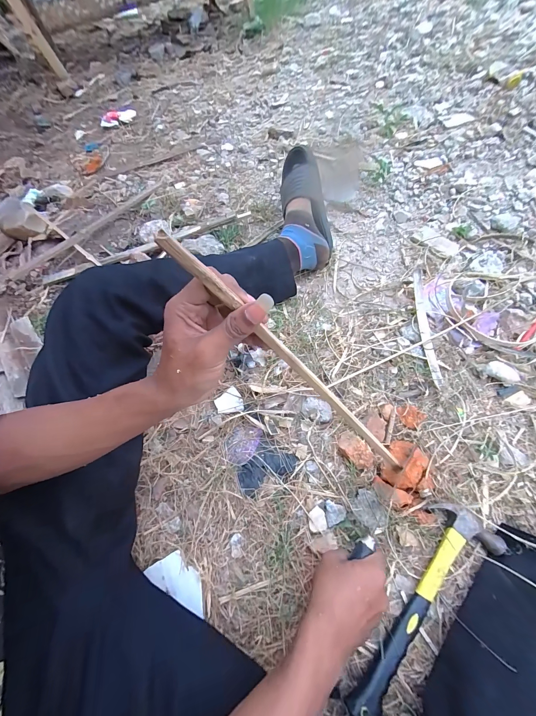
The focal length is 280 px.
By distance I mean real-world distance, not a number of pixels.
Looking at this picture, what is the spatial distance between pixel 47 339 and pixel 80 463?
0.199 meters

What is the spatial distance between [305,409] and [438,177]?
780mm

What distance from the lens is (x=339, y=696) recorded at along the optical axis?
0.313 meters

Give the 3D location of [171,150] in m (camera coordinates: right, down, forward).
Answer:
(-0.354, -0.763, 1.026)

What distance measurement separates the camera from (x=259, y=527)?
0.413 meters

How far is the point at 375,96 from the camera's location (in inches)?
42.25

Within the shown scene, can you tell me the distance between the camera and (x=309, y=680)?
23.8 cm

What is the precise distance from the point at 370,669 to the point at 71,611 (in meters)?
0.331

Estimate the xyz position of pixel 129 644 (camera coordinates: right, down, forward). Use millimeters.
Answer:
(-141, 292, 284)

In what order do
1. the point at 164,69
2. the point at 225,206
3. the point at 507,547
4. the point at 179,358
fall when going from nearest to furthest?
the point at 179,358 → the point at 507,547 → the point at 225,206 → the point at 164,69

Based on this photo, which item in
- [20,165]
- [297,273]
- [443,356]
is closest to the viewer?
[443,356]

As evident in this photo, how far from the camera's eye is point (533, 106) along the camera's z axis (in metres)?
0.860

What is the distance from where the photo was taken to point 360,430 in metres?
0.336

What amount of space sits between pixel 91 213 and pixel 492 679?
1.210 m

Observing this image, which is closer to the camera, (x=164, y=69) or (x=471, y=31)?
(x=471, y=31)

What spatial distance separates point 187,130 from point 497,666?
5.098 ft

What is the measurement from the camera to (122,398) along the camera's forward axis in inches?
10.06

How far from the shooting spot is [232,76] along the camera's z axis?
1.339 metres

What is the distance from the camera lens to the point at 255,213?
77.0 cm

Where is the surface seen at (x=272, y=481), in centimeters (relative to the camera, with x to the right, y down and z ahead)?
(0.7, 19.6, 44.2)

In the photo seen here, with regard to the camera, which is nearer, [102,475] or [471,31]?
[102,475]

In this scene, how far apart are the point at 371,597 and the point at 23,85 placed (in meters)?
2.530

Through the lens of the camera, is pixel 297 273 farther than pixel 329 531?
Yes
